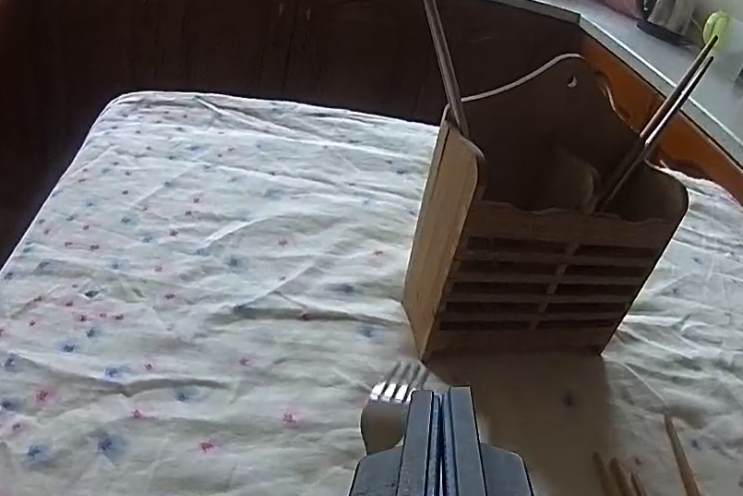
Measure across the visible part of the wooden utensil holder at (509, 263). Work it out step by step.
True size ≈ 18.9 cm
Edges: (521, 350), (586, 61)
Size in pixels = √((586 - 521)² + (350 - 61)²) = 296 px
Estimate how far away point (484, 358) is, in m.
0.366
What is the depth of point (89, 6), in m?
1.153
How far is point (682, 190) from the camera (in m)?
0.330
